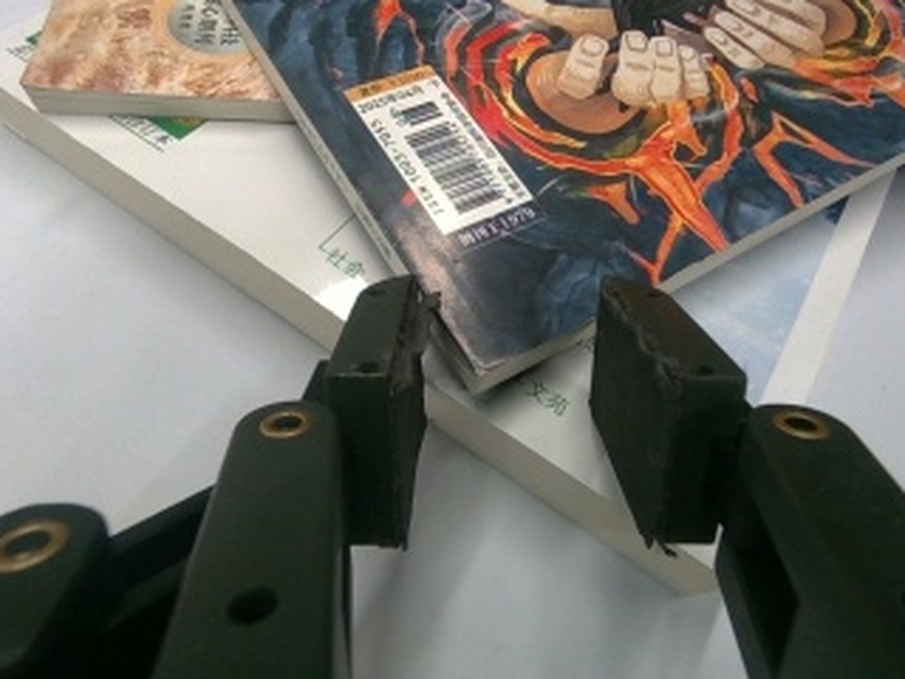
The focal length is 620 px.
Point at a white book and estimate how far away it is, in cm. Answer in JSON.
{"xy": [224, 182], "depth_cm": 12.4}
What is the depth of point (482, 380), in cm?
9.9
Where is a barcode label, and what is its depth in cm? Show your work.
Pixel: (468, 188)
Endpoints: (405, 178), (477, 127)
Apparent size = √((477 - 405)² + (178 - 127)²) = 88 px
Real size ≈ 1.6 cm
Depth = focal length · real size / apparent size = 620 · 1.6 / 88 = 11.3 cm
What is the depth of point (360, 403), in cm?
7.2
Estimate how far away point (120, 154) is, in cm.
12.4
